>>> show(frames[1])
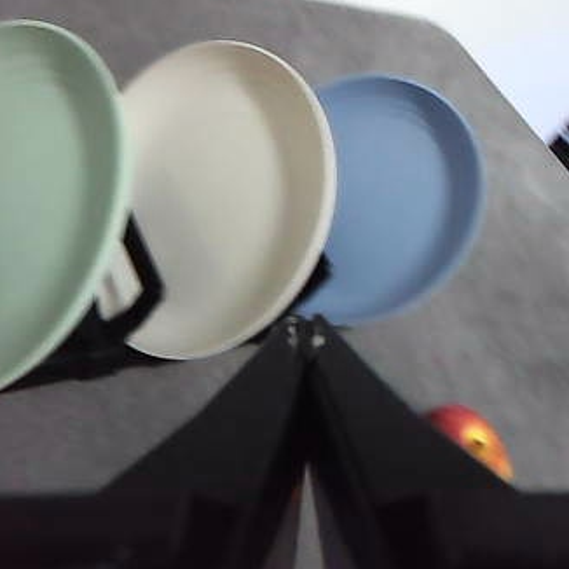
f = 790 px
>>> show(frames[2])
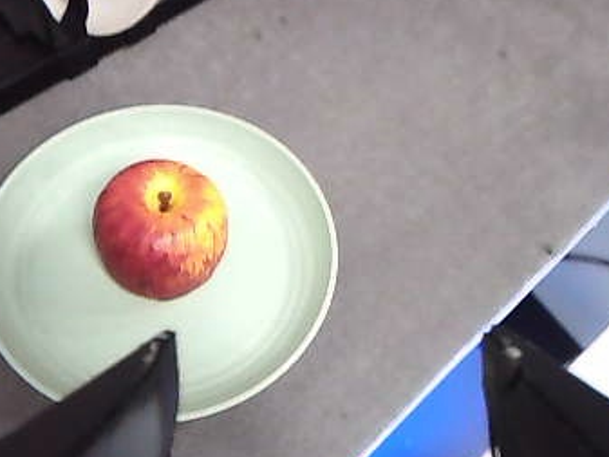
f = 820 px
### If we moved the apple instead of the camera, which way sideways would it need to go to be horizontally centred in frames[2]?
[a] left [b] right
b

